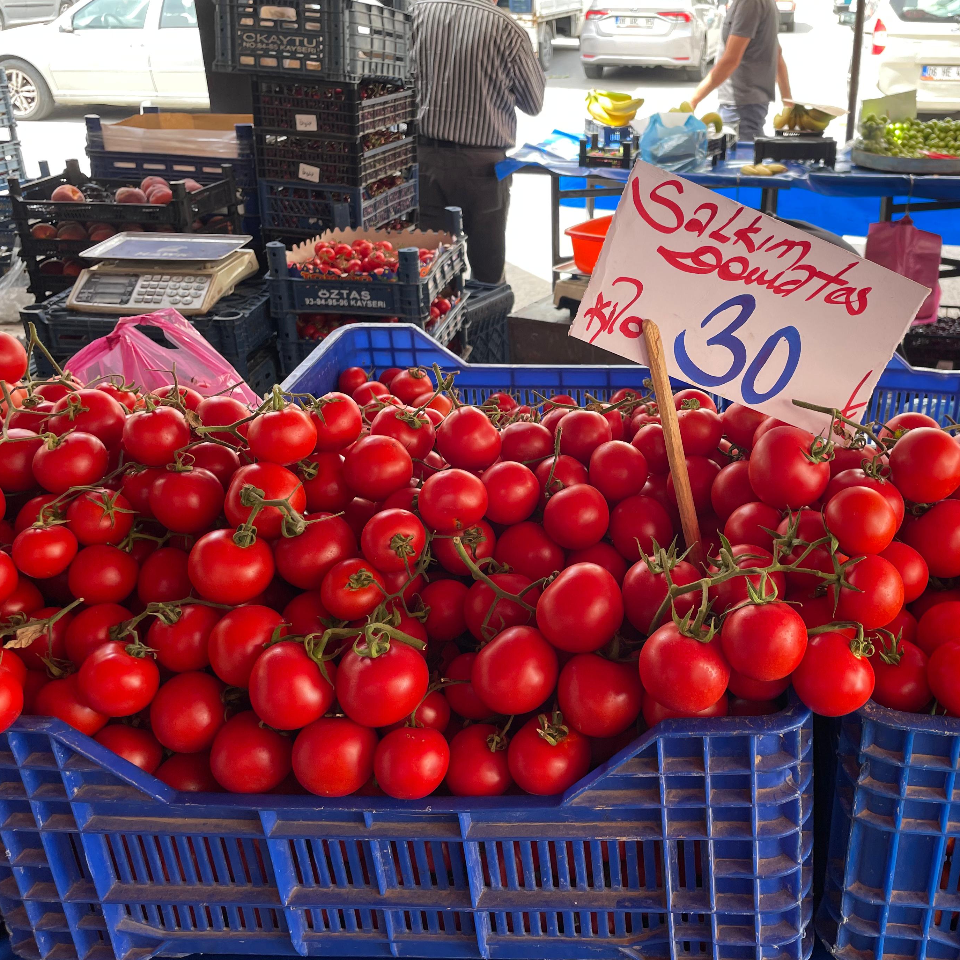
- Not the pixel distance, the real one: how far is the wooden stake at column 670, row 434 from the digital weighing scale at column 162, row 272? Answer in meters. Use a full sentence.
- Between the wooden stake at column 670, row 434 and the digital weighing scale at column 162, row 272, the distance is 1.514 meters.
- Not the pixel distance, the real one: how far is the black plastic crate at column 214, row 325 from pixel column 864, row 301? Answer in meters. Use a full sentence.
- Between the black plastic crate at column 214, row 325 and pixel column 864, row 301, the distance is 1.474 meters.
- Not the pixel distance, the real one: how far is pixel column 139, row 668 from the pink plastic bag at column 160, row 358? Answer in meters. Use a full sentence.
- Between pixel column 139, row 668 and the pink plastic bag at column 160, row 358, the distance is 0.765 meters.
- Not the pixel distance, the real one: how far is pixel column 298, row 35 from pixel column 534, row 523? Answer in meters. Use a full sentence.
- Between pixel column 298, row 35 and pixel column 534, row 523, the distance is 1.775 meters.
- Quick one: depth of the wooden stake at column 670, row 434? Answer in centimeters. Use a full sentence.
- The depth of the wooden stake at column 670, row 434 is 139.5 centimeters.
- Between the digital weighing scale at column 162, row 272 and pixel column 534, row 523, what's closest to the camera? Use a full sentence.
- When the digital weighing scale at column 162, row 272 and pixel column 534, row 523 are compared by distance to the camera, the closer is pixel column 534, row 523.
